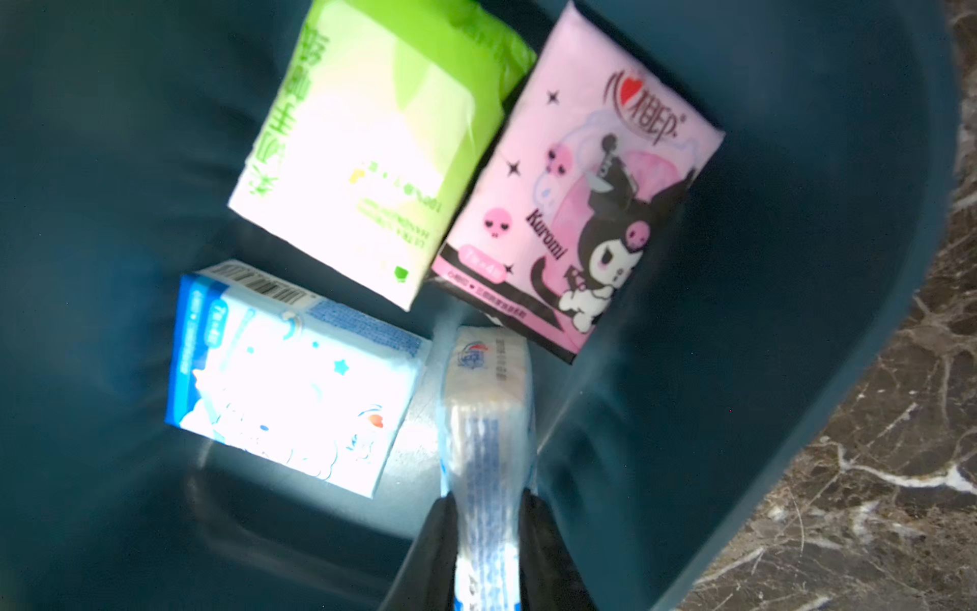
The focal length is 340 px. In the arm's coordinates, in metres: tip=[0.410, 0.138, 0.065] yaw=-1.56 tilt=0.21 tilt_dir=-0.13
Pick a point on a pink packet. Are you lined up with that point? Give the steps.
Pink packet: pixel (605, 147)
Where the gripper would land: (485, 508)
Offset right in the image ≈ 0.030 m
Offset up in the image ≈ 0.089 m
Image right, in the arm's axes = (cos(yaw), sin(yaw)) = (cos(-1.56), sin(-1.56)) = (0.011, -1.000)
Image up, in the arm's axes = (-sin(yaw), cos(yaw)) = (1.000, 0.011)
Move = offset right × image right + offset up × image up = 0.030 × (0.011, -1.000) + 0.089 × (1.000, 0.011) = (0.089, -0.029) m
New position = tip + move = (0.410, 0.138) + (0.089, -0.029) = (0.499, 0.109) m
Distance to move = √(0.089² + (-0.029)²) = 0.094 m
Lined up (within 0.02 m)? 0.094 ≥ 0.02, so no
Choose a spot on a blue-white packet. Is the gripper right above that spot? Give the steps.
Blue-white packet: pixel (293, 376)
Where the gripper would land: (485, 508)
Offset right in the image ≈ -0.059 m
Offset up in the image ≈ 0.029 m
Image right, in the arm's axes = (cos(yaw), sin(yaw)) = (cos(-1.56), sin(-1.56)) = (0.011, -1.000)
Image up, in the arm's axes = (-sin(yaw), cos(yaw)) = (1.000, 0.011)
Move = offset right × image right + offset up × image up = -0.059 × (0.011, -1.000) + 0.029 × (1.000, 0.011) = (0.028, 0.059) m
New position = tip + move = (0.410, 0.138) + (0.028, 0.059) = (0.438, 0.197) m
Distance to move = √(0.028² + 0.059²) = 0.065 m
Lined up (within 0.02 m)? 0.065 ≥ 0.02, so no
